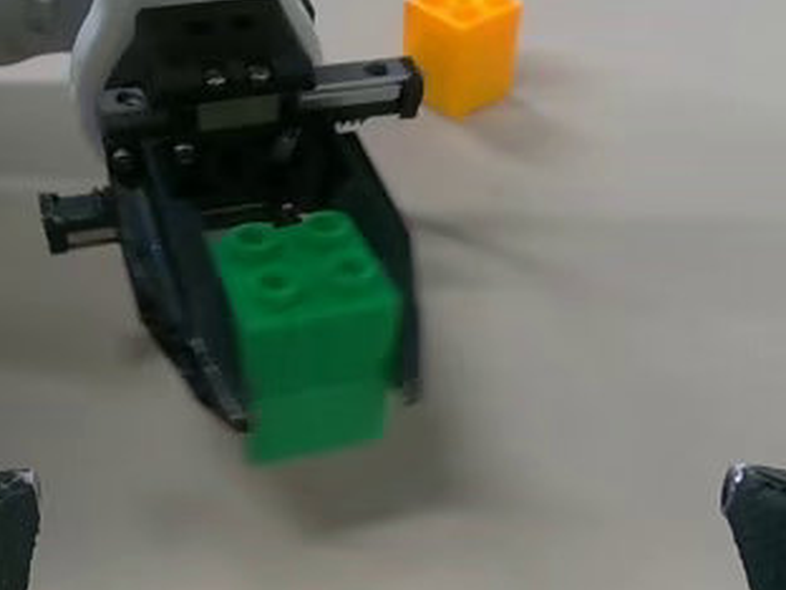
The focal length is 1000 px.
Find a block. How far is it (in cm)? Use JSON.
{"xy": [462, 18], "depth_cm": 34.4}
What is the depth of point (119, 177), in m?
0.241
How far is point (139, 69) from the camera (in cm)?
23.8
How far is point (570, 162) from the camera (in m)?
0.343
